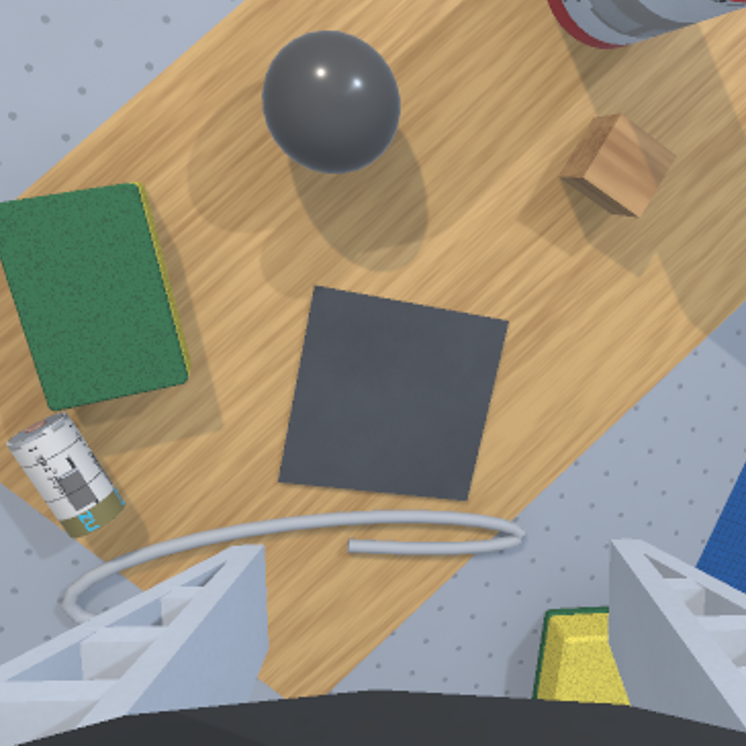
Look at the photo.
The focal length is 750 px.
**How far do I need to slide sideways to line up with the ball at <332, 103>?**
Left by 4.3 centimeters.

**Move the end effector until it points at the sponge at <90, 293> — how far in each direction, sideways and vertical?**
Left by 14.4 centimeters and up by 3.2 centimeters.

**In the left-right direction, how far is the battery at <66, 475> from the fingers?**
Left by 16.2 centimeters.

